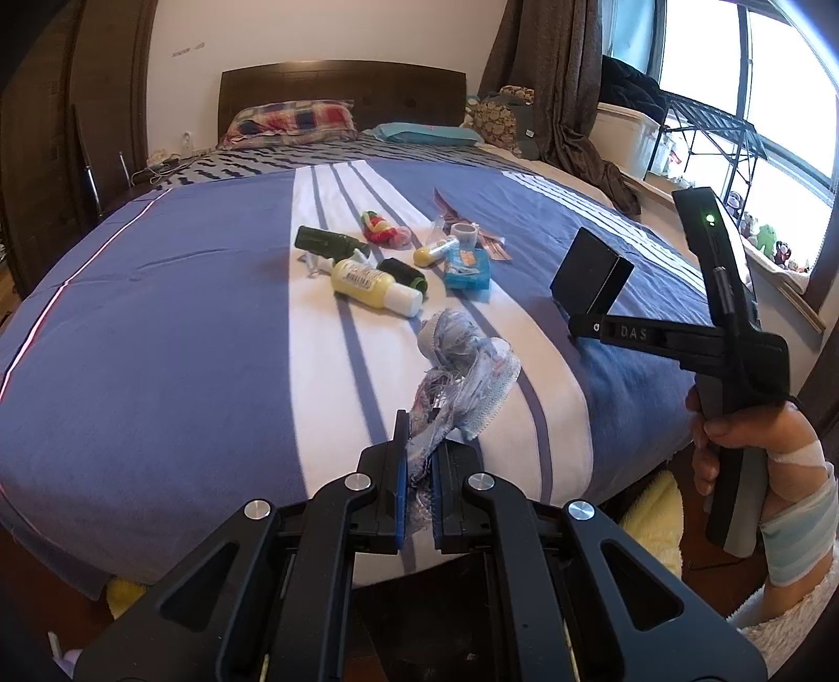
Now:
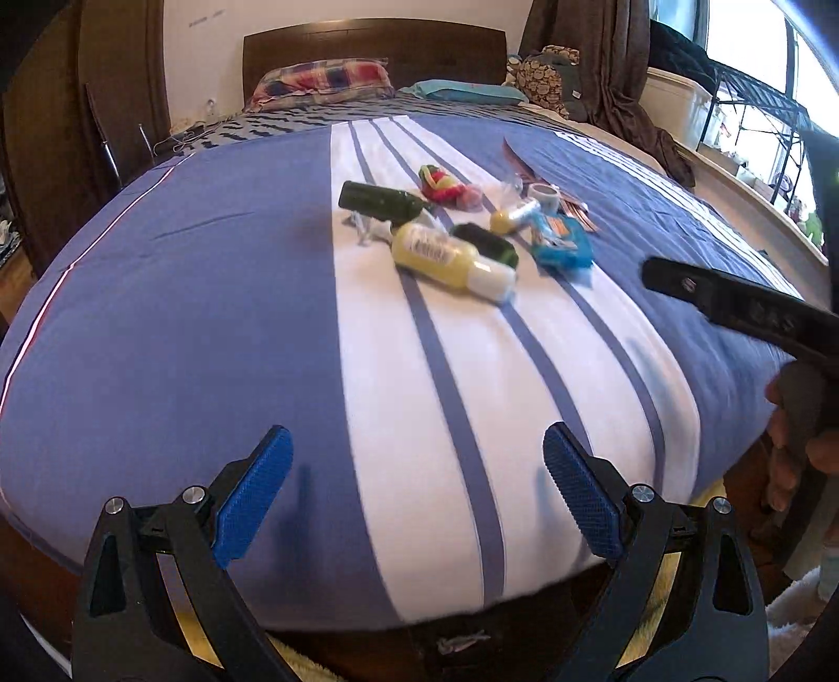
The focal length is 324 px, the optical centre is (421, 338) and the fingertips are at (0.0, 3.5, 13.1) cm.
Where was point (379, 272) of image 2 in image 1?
[322, 297]
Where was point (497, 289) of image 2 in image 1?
[406, 307]
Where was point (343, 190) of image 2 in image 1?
[298, 233]
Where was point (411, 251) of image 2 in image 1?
[343, 280]
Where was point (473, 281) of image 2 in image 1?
[388, 302]
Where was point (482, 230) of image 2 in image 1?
[402, 263]
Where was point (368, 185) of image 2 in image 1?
[318, 230]
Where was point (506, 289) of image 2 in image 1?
[413, 307]
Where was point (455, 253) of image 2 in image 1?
[375, 281]
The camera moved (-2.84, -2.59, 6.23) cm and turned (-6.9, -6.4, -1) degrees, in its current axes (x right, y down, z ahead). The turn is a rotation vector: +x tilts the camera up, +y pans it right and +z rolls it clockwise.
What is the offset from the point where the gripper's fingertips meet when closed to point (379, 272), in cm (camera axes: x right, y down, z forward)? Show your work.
In image 1: (322, 297)
Lens distortion: too large to triangulate
Estimated depth ≈ 21.7 cm
Right of the camera = (x − centre x) × depth ÷ focal length = (379 − 421) × 21.7 ÷ 324 = -2.8 cm
Down from the camera = (y − centre y) × depth ÷ focal length = (272 − 338) × 21.7 ÷ 324 = -4.4 cm
Offset = (right, down, depth) − fingertips = (-2.8, -4.4, 21.7) − (0.0, 3.5, 13.1) = (-2.8, -7.9, 8.6) cm
If I closed now, would that point be between the fingertips? no
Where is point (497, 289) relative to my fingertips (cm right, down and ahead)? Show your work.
In image 1: (406, 307)
Lens distortion: small
Without the rotation = (406, 307) rotated by (6.9, 6.4, 1) degrees = (443, 267)
Parallax in x = 443 − 497 = -54 px
Pixels from centre = 443 − 421 = 22 px
Depth = (focal length × move right − pixels from centre × move ahead) ÷ parallax = (324 × (-2.84) − 22 × 6.23) ÷ (-54) = (-920.16 − 137.06) ÷ (-54) = -1057.22 ÷ (-54) = 19.6 cm
Right of the camera ≈ 4.8 cm
Down from the camera ≈ -3.0 cm
Offset = (right, down, depth) − fingertips = (4.8, -3.0, 19.6) − (0.0, 3.5, 13.1) = (4.8, -6.5, 6.5) cm
If I closed now, would that point be between the fingertips? no
